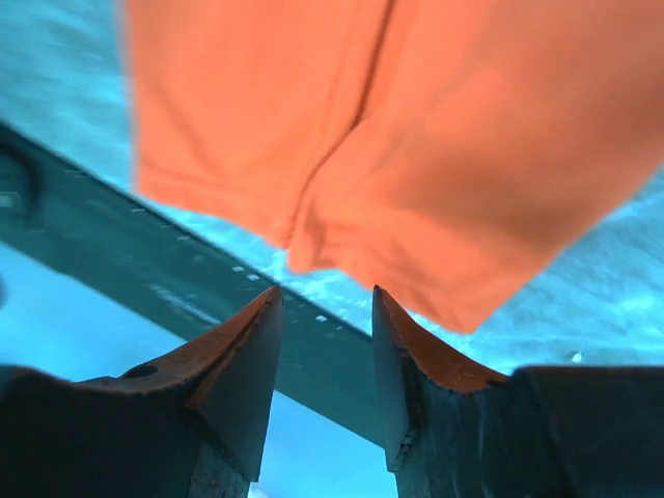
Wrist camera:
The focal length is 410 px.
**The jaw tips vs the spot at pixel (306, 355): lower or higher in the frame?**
higher

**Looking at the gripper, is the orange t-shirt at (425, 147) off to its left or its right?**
right

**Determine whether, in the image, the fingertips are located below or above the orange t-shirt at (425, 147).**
below

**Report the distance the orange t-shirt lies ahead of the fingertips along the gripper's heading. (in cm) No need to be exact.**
6

